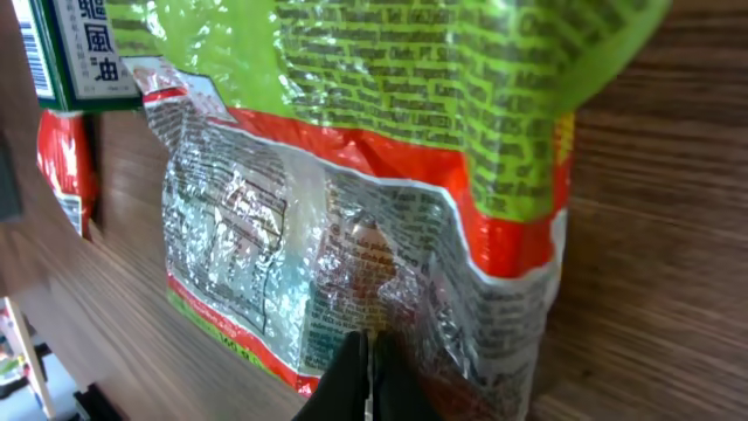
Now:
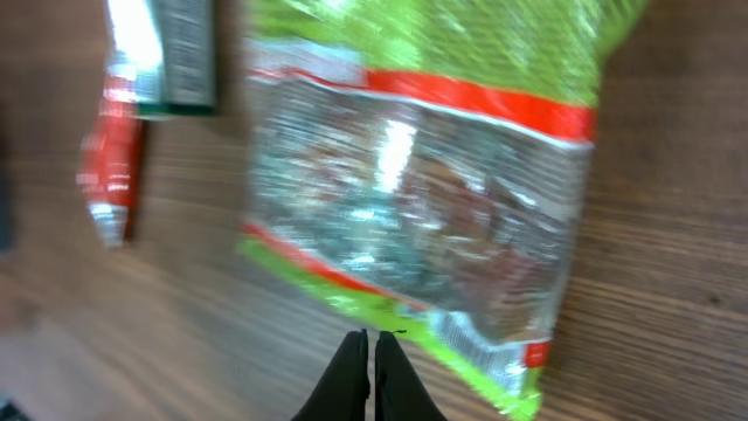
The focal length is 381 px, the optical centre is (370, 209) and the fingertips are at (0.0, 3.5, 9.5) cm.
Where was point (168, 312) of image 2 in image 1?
[137, 304]
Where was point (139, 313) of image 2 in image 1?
[117, 298]
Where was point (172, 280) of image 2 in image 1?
[135, 274]
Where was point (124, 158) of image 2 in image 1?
[70, 147]
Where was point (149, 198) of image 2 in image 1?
[107, 188]
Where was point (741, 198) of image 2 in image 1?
out of view
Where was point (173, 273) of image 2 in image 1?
[135, 268]
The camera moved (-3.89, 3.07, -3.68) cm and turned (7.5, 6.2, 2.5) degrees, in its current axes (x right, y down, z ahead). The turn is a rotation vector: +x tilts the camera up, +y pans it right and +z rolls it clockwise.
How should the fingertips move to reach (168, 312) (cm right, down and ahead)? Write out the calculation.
In image 1: (137, 304)
Lens distortion: small
Without the rotation = (137, 304) rotated by (-7.5, -6.2, -2.5) degrees = (69, 382)
Parallax in x = 69 - 168 = -99 px
Pixels from centre = 69 - 370 = -301 px
Depth = (focal length * move right - pixels from centre * move ahead) / parallax = (381 * (-3.89) - (-301) * (-3.68)) / (-99) = (-1482.09 - 1107.68) / (-99) = -2589.77 / (-99) = 26.2 cm
Right of the camera ~ -14.0 cm
Down from the camera ~ 7.2 cm
Offset = (right, down, depth) - fingertips = (-14.0, 7.2, 26.2) - (0.0, 3.5, 9.5) = (-14.0, 3.7, 16.7) cm
Would the fingertips close on that exact spot? no
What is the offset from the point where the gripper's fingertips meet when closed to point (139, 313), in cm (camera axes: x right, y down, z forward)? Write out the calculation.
In image 1: (117, 298)
Lens distortion: small
Without the rotation = (117, 298) rotated by (-7.5, -6.2, -2.5) degrees = (45, 377)
Parallax in x = 45 - 139 = -94 px
Pixels from centre = 45 - 370 = -325 px
Depth = (focal length * move right - pixels from centre * move ahead) / parallax = (381 * (-3.89) - (-325) * (-3.68)) / (-94) = (-1482.09 - 1196) / (-94) = -2678.09 / (-94) = 28.5 cm
Right of the camera ~ -17.5 cm
Down from the camera ~ 7.9 cm
Offset = (right, down, depth) - fingertips = (-17.5, 7.9, 28.5) - (0.0, 3.5, 9.5) = (-17.5, 4.4, 19.0) cm
Would the fingertips close on that exact spot? no
